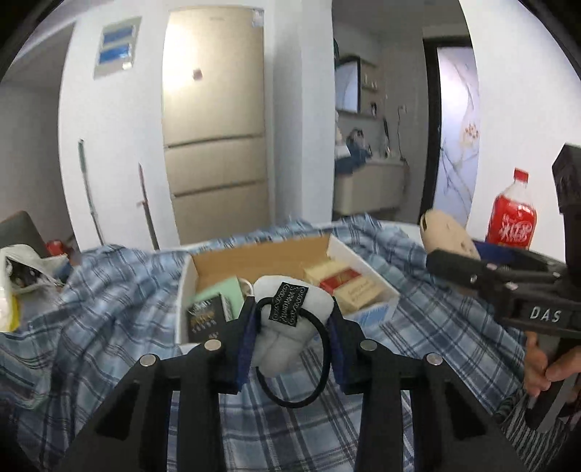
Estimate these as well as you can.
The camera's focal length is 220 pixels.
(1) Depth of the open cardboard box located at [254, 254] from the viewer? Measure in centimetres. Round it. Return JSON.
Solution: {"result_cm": 35}
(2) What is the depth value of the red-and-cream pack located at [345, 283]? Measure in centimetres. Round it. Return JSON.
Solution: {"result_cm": 25}
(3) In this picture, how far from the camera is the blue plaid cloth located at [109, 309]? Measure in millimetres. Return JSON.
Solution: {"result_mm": 216}
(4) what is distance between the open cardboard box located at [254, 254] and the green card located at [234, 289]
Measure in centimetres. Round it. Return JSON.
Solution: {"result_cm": 10}
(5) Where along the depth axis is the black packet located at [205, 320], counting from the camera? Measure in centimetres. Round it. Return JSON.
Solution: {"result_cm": 21}
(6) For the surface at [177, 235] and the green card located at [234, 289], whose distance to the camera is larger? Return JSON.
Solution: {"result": "surface at [177, 235]"}
